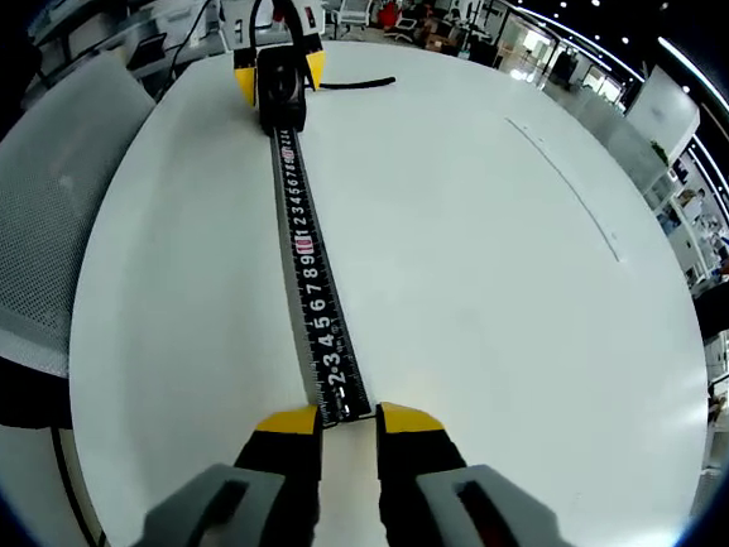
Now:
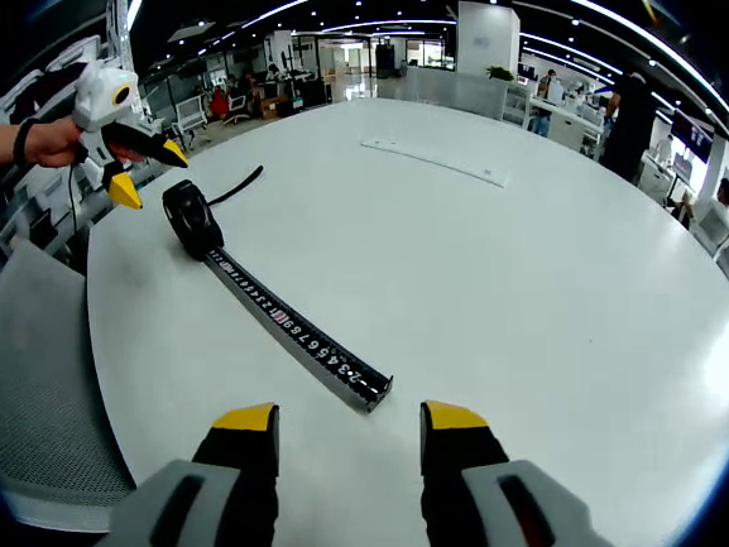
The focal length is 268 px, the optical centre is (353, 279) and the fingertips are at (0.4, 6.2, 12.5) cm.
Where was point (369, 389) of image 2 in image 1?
[340, 407]
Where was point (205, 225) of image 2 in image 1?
[290, 100]
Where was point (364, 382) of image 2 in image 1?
[343, 391]
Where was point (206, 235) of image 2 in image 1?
[286, 111]
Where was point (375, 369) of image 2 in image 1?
[364, 387]
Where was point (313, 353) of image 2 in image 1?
[310, 316]
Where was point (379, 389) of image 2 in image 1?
[352, 413]
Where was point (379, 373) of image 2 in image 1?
[365, 394]
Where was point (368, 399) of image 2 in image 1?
[330, 418]
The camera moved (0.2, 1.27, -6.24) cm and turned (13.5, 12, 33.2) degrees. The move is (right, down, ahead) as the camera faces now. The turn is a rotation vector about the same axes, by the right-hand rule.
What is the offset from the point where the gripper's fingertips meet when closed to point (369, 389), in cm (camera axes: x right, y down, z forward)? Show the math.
In image 1: (340, 407)
Lens distortion: small
Without the rotation = (340, 407) rotated by (-13.5, -12, -33.2) degrees = (384, 493)
Shift in y = 493 − 389 = 104 px
Pixels from centre = 493 − 279 = 214 px
Depth = (focal length × move down − pixels from centre × move ahead) / shift = (268 × 1.27 − 214 × (-6.24)) / 104 = (340.36 − (-1335.36)) / 104 = 1675.72 / 104 = 16.1 cm
Right of the camera ≈ 1.0 cm
Down from the camera ≈ 7.1 cm
Offset = (right, down, depth) − fingertips = (1.0, 7.1, 16.1) − (0.4, 6.2, 12.5) = (0.6, 0.9, 3.6) cm
Is that point where the fingertips would close? no
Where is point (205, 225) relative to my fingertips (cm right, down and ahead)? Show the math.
In image 1: (290, 100)
Lens distortion: too large to triangulate
Depth ≈ 26.6 cm
Right of the camera ≈ -16.8 cm
Down from the camera ≈ -6.2 cm
Offset = (right, down, depth) − fingertips = (-16.8, -6.2, 26.6) − (0.4, 6.2, 12.5) = (-17.2, -12.4, 14.1) cm
Is that point where the fingertips would close? no
